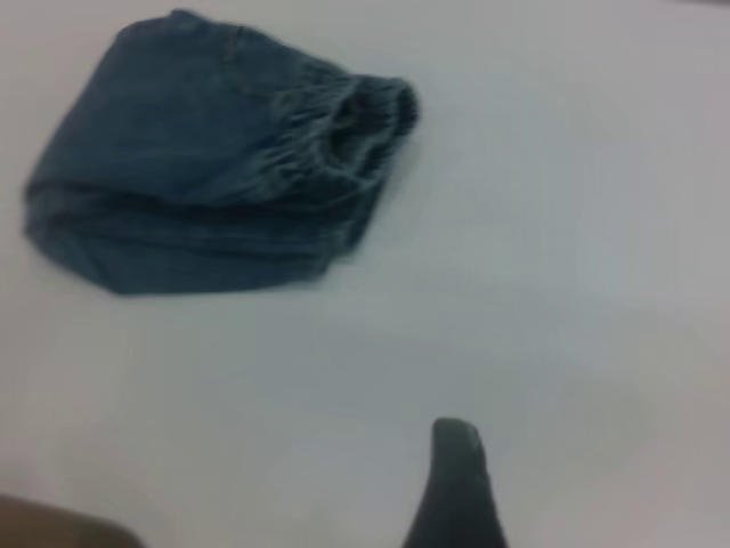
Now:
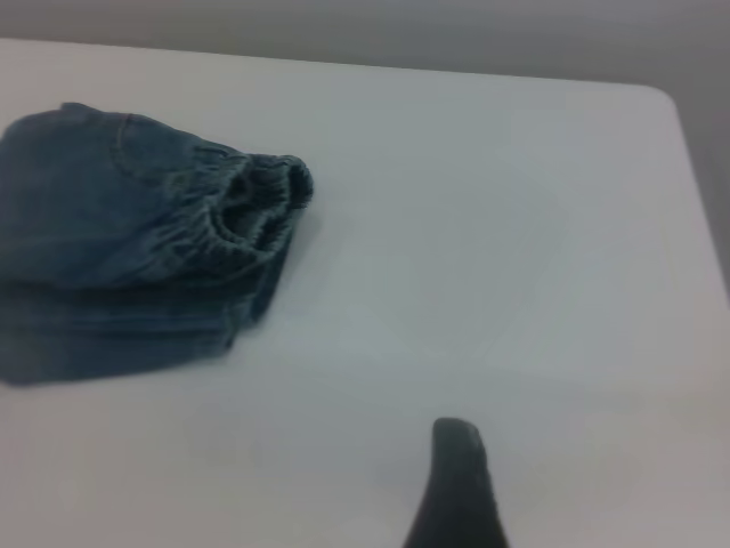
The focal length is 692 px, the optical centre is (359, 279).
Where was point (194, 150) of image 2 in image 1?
[304, 68]
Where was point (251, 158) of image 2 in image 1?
[360, 79]
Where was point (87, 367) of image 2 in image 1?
[191, 279]
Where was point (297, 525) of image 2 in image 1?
[382, 451]
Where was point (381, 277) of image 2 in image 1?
[482, 214]
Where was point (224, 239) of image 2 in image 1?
[328, 165]
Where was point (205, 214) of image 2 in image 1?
[313, 139]
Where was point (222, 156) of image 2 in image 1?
[332, 77]
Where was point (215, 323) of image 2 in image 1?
[313, 248]
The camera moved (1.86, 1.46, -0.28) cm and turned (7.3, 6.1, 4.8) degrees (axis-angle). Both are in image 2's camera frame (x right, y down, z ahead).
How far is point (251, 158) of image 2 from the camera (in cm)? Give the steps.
Match in image 1: (360, 79)
Lens distortion: small
With the camera's turn undone = (360, 79) rotated by (-7.3, -6.1, -4.8) degrees = (274, 174)
Parallax in x = 274 − 251 = 23 px
Pixels from centre = 274 − 359 = -85 px
Depth = (focal length × move right − pixels from centre × move ahead) / parallax = (692 × 1.86 − (-85) × (-0.28)) / 23 = (1287.12 − 23.8) / 23 = 1263.32 / 23 = 54.9 cm
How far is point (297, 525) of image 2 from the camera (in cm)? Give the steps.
Match in image 1: (382, 451)
Lens distortion: small
With the camera's turn undone = (382, 451) rotated by (-7.3, -6.1, -4.8) degrees = (326, 549)
Parallax in x = 326 − 297 = 29 px
Pixels from centre = 326 − 359 = -33 px
Depth = (focal length × move right − pixels from centre × move ahead) / parallax = (692 × 1.86 − (-33) × (-0.28)) / 29 = (1287.12 − 9.24) / 29 = 1277.88 / 29 = 44.1 cm
